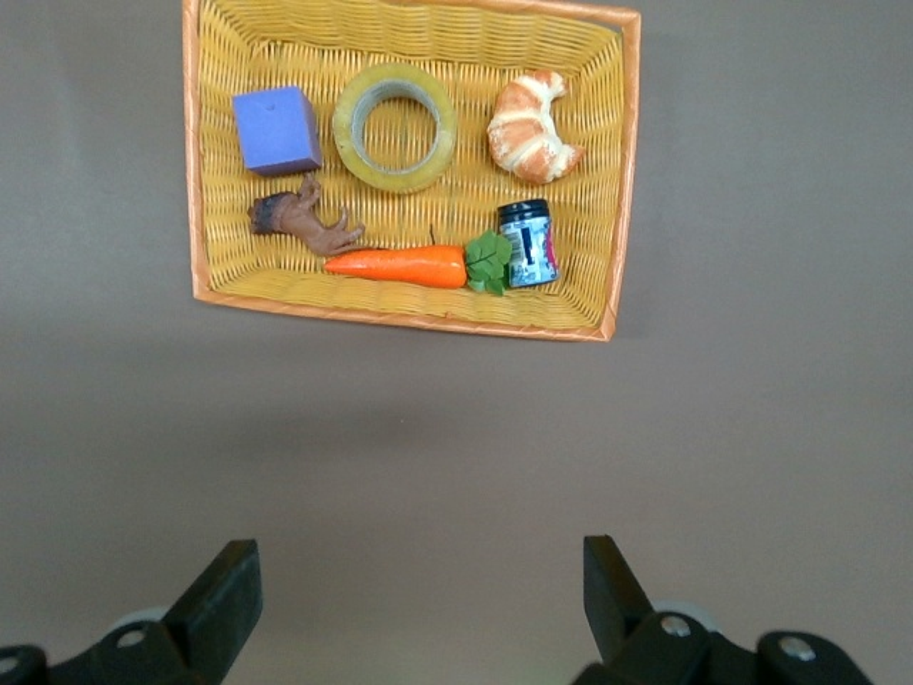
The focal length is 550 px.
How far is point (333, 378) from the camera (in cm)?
57.7
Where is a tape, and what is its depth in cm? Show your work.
Position in the image: (385, 82)
Edges: (394, 64), (394, 191)
Size in the image = 191 - 64 = 127 px
Physical size ~ 11.2 cm
Depth = focal length * physical size / size in the image = 550 * 11.2 / 127 = 48.5 cm
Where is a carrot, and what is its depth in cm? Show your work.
Position in the image: (435, 264)
Edges: (325, 266), (465, 266)
Size in the image = 465 - 325 = 140 px
Physical size ~ 14.0 cm
Depth = focal length * physical size / size in the image = 550 * 14.0 / 140 = 55.0 cm
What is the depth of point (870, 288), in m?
0.56
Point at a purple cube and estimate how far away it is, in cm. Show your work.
Position in the image: (277, 122)
Edges: (240, 138), (315, 125)
Size in the image = sqrt((315 - 240)**2 + (138 - 125)**2) = 76 px
Physical size ~ 6.7 cm
Depth = focal length * physical size / size in the image = 550 * 6.7 / 76 = 48.5 cm
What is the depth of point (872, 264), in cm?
55.5
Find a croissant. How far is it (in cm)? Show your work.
Position in the image: (528, 149)
Edges: (516, 78), (546, 181)
Size in the image = sqrt((546 - 516)**2 + (181 - 78)**2) = 107 px
Physical size ~ 9.7 cm
Depth = focal length * physical size / size in the image = 550 * 9.7 / 107 = 49.9 cm
